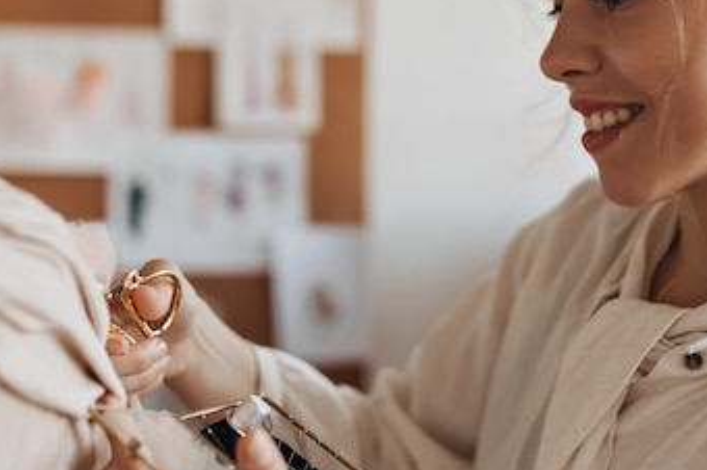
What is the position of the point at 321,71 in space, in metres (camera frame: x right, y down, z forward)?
(-0.06, -0.31, 2.04)

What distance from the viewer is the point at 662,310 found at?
3.00 feet

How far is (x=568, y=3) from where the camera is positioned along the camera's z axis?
0.86m

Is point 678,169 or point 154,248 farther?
point 154,248

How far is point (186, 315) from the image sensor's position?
93 cm

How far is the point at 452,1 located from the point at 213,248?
65 cm

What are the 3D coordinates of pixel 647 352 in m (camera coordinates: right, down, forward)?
(0.24, 0.10, 0.90)

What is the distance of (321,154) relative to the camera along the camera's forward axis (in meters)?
2.07

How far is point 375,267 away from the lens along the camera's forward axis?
207cm

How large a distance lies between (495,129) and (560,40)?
3.82 ft

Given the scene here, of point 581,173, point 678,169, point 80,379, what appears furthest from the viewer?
point 581,173

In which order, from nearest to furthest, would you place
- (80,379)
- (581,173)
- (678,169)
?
(80,379), (678,169), (581,173)

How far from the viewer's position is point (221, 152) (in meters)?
2.08

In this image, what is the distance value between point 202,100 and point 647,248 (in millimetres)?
1234

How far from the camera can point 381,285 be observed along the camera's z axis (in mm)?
2080

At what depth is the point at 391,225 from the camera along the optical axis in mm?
2063

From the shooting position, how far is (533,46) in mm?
1990

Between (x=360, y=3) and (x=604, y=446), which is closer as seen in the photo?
(x=604, y=446)

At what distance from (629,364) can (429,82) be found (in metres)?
1.18

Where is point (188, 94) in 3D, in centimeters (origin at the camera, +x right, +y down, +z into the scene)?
(-31, -27, 207)

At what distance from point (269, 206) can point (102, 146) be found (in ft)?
1.10

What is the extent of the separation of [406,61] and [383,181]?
0.23 metres
